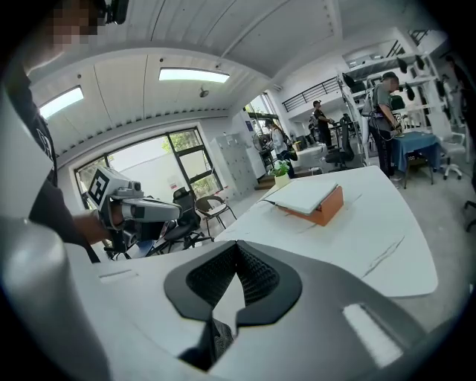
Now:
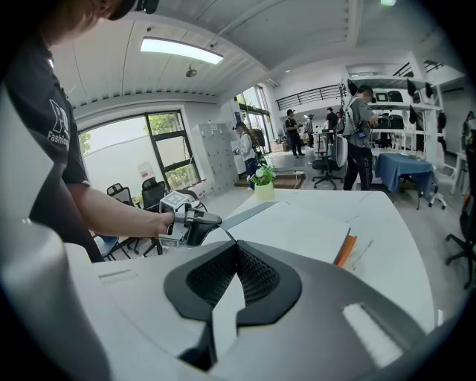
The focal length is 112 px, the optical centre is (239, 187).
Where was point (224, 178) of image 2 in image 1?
[245, 183]
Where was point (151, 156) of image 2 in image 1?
[177, 170]
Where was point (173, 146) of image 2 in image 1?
[195, 159]
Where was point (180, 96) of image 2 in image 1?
[195, 114]
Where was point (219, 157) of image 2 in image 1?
[238, 164]
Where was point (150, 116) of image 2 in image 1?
[171, 135]
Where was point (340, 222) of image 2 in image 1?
[330, 182]
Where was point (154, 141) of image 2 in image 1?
[178, 156]
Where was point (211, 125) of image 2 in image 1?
[227, 136]
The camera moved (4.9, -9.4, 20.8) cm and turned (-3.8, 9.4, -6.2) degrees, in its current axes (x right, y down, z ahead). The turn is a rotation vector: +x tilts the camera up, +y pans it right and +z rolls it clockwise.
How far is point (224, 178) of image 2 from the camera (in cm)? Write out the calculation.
Same point in image 1: (245, 183)
Lens distortion: small
With the camera's turn undone = (245, 183) rotated by (3.8, -9.4, 6.2) degrees = (227, 175)
Parallax in x = 227 - 224 = 3 px, too small to triangulate
Estimated depth: about 308.4 cm
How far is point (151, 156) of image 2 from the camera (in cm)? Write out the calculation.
Same point in image 1: (177, 170)
Lens distortion: too large to triangulate
Estimated depth: about 224.6 cm
